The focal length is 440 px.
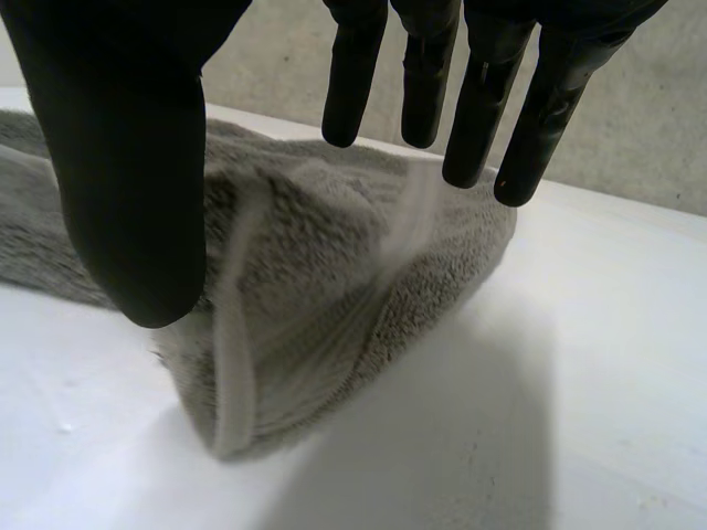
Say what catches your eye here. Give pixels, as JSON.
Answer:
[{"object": "towel", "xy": [333, 286]}]

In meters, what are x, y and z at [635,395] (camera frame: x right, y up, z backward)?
(0.114, -0.054, -0.172)

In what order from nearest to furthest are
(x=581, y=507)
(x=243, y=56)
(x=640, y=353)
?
(x=581, y=507) → (x=640, y=353) → (x=243, y=56)

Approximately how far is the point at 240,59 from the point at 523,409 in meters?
0.782

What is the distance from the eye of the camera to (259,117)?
2.522ft

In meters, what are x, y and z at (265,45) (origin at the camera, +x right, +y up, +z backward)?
(-0.143, 0.369, -0.740)

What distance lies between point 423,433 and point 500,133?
56.5cm

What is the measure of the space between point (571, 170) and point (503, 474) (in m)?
0.562

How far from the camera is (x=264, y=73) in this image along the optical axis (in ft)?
2.487

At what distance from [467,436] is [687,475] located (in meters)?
0.070

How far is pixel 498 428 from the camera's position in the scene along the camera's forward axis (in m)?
0.149

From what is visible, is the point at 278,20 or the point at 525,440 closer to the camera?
the point at 525,440

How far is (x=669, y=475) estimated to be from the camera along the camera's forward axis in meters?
0.138

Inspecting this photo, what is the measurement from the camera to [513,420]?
0.153 metres

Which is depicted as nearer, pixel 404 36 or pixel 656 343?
pixel 656 343

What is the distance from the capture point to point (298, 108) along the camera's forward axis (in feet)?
2.459

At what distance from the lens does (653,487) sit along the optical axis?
0.434 feet

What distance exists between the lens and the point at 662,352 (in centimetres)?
20.4
